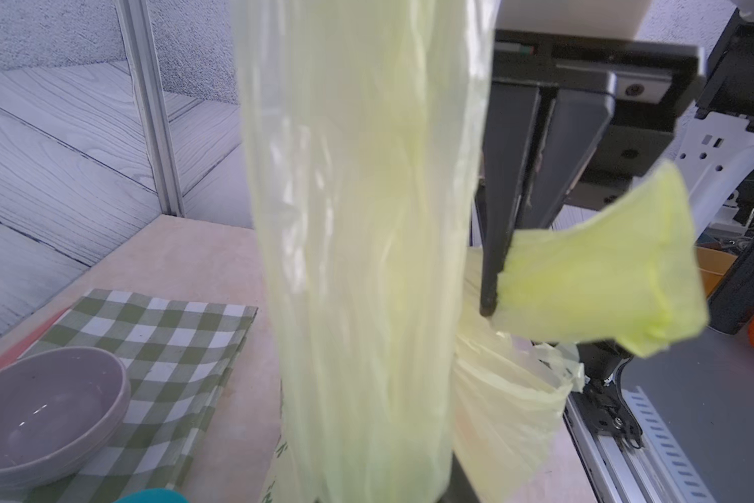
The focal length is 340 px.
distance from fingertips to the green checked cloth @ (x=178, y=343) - 40.8 cm.
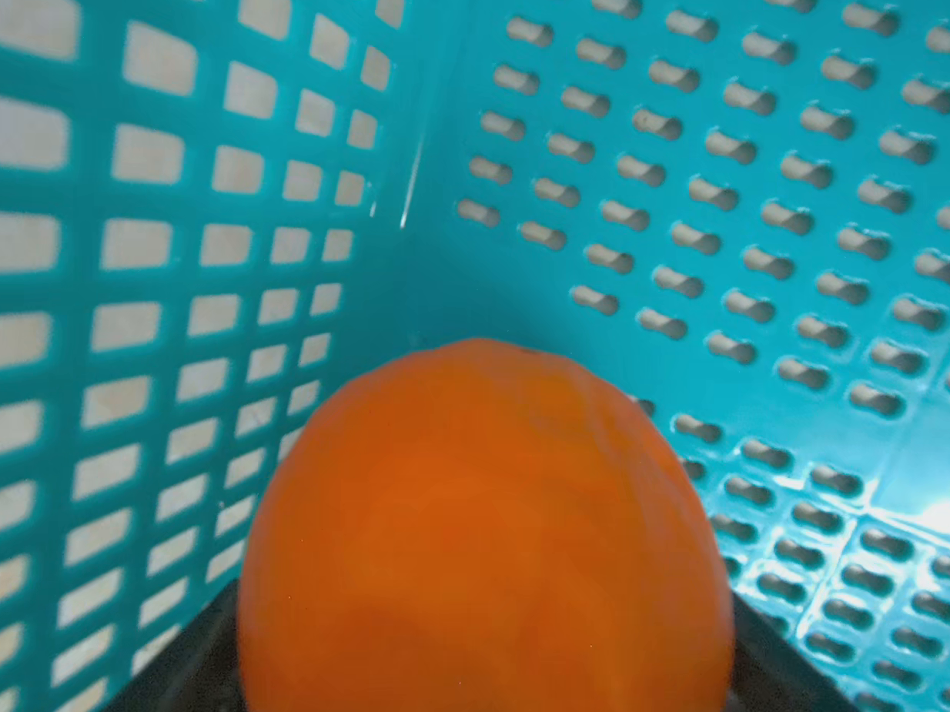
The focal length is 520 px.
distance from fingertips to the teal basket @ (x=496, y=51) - 9.8 cm.
